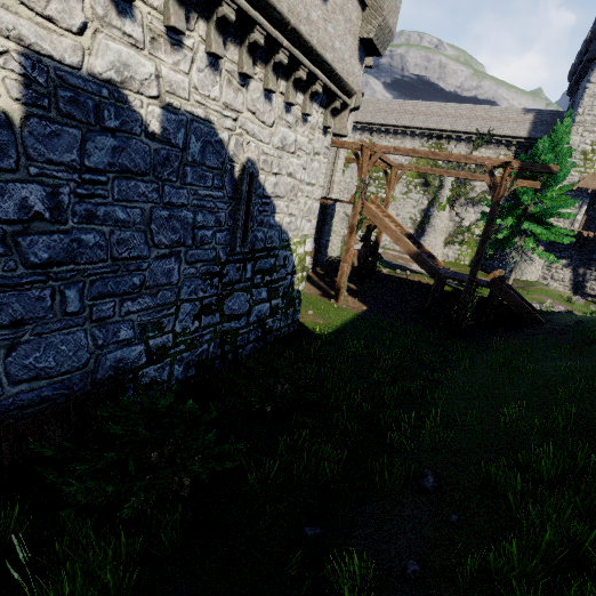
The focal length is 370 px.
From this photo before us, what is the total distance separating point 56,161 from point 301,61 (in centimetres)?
651

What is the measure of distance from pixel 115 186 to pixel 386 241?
42.4 meters

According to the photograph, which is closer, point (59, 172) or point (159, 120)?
point (59, 172)

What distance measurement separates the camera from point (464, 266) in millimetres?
41306

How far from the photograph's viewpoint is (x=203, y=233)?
8337mm

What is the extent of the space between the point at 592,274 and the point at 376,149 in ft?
97.1

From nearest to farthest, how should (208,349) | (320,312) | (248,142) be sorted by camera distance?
(248,142) < (208,349) < (320,312)

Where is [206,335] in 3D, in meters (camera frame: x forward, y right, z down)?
(9.38, -2.36, 0.99)

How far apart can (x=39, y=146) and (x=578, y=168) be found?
42213 mm

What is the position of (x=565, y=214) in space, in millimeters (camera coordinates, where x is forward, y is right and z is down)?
(20860, 15195, -4670)

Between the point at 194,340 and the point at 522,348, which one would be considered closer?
the point at 194,340

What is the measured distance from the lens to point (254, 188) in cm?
936

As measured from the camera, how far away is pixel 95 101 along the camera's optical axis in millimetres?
5571

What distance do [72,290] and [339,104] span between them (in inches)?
381

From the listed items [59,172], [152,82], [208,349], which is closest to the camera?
[59,172]

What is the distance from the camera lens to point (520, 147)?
38.3 metres

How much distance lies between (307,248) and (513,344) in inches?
376

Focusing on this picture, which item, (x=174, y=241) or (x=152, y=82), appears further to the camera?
(x=174, y=241)

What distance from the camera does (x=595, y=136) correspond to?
33157 mm

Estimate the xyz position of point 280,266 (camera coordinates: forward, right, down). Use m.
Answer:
(11.95, -0.57, -0.97)

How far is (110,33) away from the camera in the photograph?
5535mm

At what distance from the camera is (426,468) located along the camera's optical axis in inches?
284

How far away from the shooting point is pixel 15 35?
458cm
